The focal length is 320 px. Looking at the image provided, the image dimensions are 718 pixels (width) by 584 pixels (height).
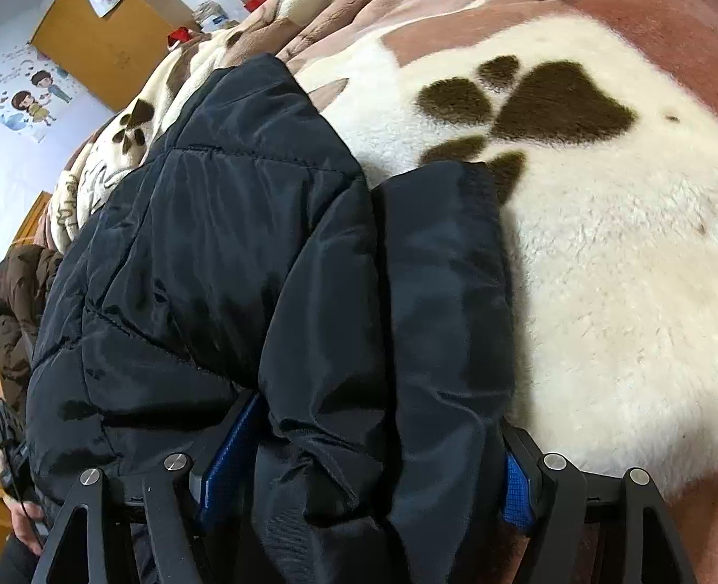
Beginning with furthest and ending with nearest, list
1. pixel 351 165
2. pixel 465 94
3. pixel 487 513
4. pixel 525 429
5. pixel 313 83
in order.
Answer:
pixel 313 83 > pixel 465 94 > pixel 351 165 > pixel 525 429 > pixel 487 513

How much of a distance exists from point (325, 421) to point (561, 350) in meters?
0.076

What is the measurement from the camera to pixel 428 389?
0.084m

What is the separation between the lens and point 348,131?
0.647ft

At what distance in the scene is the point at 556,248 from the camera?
9.9cm

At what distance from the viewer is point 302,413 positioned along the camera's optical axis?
3.33 inches

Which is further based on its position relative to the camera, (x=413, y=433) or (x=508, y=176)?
(x=508, y=176)

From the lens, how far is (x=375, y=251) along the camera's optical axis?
0.105 m

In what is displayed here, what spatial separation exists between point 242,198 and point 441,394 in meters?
0.104

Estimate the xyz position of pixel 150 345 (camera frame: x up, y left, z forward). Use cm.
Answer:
(-2.4, 10.2, 13.2)

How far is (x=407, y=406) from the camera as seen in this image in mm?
86

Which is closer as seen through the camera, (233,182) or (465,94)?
(233,182)

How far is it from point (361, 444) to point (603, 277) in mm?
93

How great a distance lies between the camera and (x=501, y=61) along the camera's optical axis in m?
0.146

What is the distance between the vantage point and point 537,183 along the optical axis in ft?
0.364

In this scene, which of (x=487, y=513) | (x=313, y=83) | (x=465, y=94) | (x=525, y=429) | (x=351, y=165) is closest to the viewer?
(x=487, y=513)

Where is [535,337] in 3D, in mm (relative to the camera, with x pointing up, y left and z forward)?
(-14, -58, 94)

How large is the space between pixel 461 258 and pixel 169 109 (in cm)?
59.5

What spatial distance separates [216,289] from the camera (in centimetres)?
12.3

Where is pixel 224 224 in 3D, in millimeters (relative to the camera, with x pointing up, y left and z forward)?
(29, 56, 125)

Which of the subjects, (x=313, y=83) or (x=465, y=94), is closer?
(x=465, y=94)

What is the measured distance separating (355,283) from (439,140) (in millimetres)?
107

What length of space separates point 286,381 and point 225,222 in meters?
0.074
